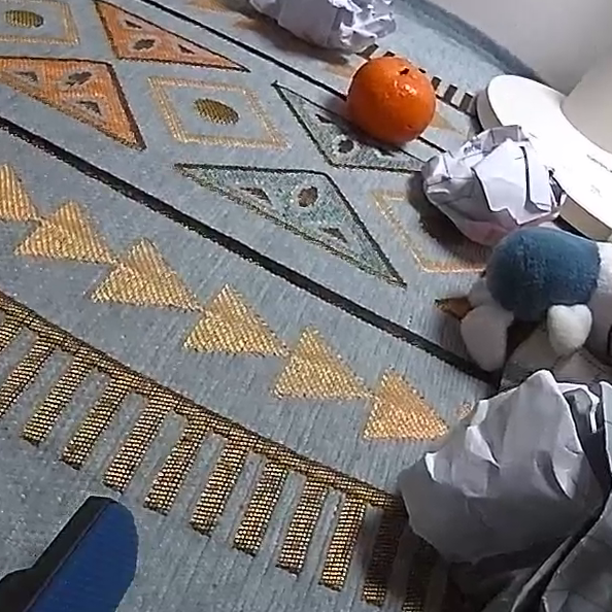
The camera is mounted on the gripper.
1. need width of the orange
roughly 3.9 cm
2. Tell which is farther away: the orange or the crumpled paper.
That would be the orange.
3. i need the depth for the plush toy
Roughly 18.7 cm.
